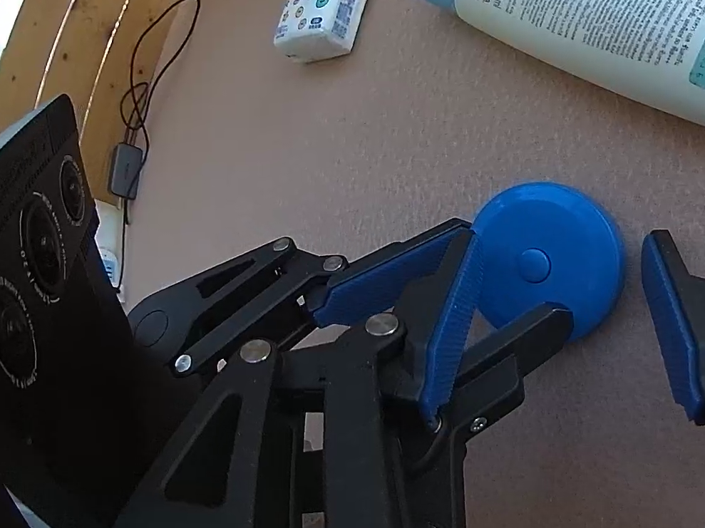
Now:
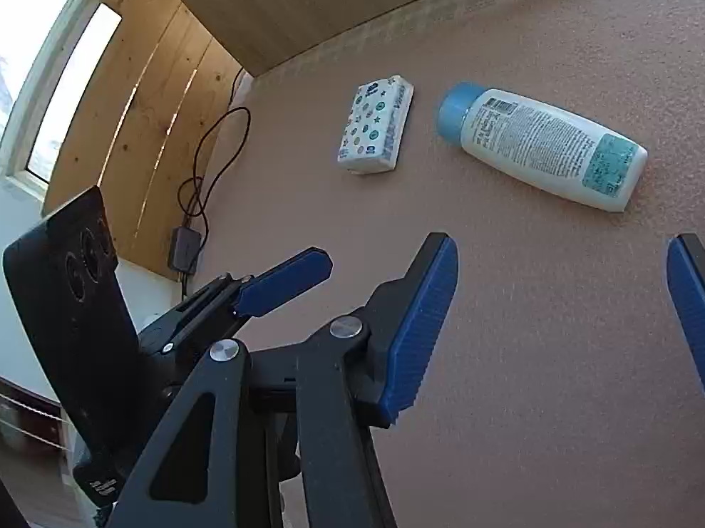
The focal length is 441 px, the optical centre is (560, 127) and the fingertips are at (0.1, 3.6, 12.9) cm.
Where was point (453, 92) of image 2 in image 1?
out of view
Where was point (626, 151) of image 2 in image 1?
out of view
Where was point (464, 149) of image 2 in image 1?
[459, 15]
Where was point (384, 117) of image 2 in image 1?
out of view
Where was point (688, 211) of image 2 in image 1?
out of view
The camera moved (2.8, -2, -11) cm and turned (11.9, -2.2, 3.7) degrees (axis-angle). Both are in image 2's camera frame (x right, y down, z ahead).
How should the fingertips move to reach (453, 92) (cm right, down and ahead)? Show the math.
In image 1: out of view, so can't triangulate
Depth ~ 29.2 cm
Right of the camera ~ -7.3 cm
Down from the camera ~ -2.4 cm
From the fingertips = (right, down, depth) - fingertips = (-7.3, -2.4, 29.2) - (0.1, 3.6, 12.9) = (-7.4, -6.0, 16.3) cm
Between the fingers? no
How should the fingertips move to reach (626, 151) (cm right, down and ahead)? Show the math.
In image 1: out of view, so can't triangulate
Depth ~ 22.4 cm
Right of the camera = (x - centre x) * depth / focal length = (626 - 560) * 22.4 / 441 = 3.4 cm
Down from the camera = (y - centre y) * depth / focal length = (151 - 127) * 22.4 / 441 = 1.2 cm
From the fingertips = (right, down, depth) - fingertips = (3.4, 1.2, 22.4) - (0.1, 3.6, 12.9) = (3.3, -2.4, 9.5) cm
Between the fingers? no
